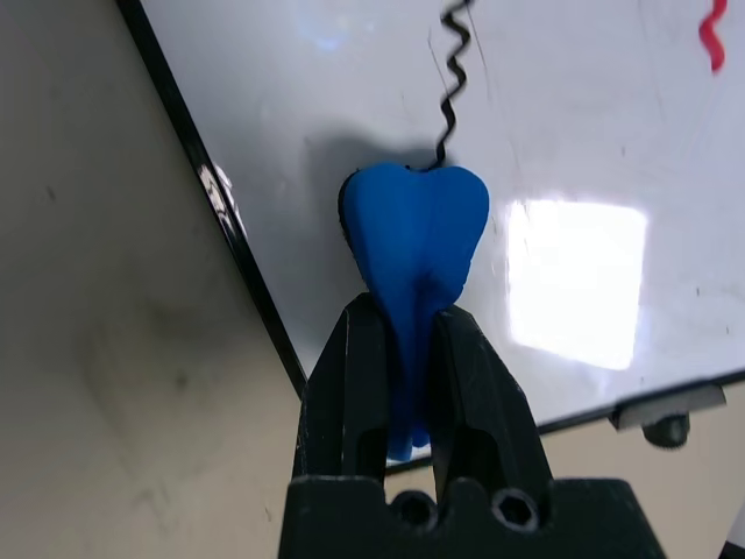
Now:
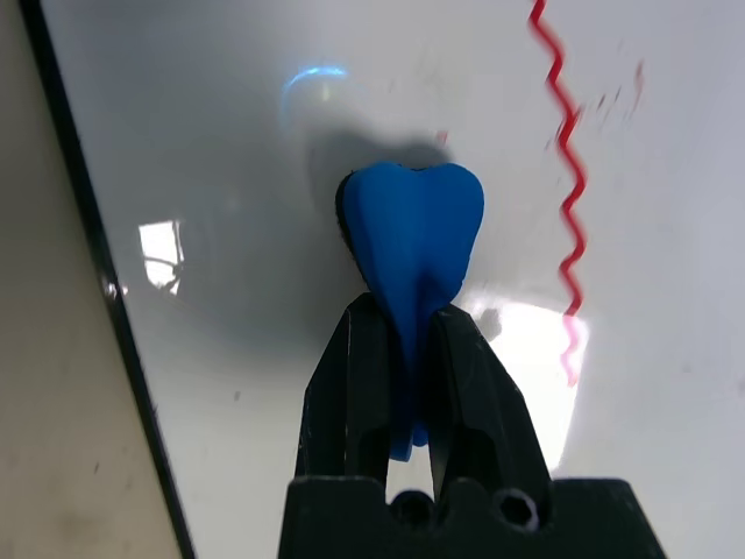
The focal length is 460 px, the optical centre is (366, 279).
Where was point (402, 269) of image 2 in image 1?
moved
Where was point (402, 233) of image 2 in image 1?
moved
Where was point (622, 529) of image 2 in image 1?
on the gripper
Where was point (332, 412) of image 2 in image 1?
on the gripper
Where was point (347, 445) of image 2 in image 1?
on the gripper
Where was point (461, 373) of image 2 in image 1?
on the gripper
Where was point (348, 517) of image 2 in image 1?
on the gripper
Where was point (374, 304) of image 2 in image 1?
on the gripper
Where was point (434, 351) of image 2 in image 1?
on the gripper
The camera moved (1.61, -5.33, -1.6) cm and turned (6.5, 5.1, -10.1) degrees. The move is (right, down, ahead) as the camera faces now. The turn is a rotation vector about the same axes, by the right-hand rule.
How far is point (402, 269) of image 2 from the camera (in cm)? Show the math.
Same point in image 1: it moved, so can't triangulate
Depth ~ 10.9 cm
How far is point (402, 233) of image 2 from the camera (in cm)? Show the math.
Same point in image 1: it moved, so can't triangulate
Depth ~ 10.8 cm
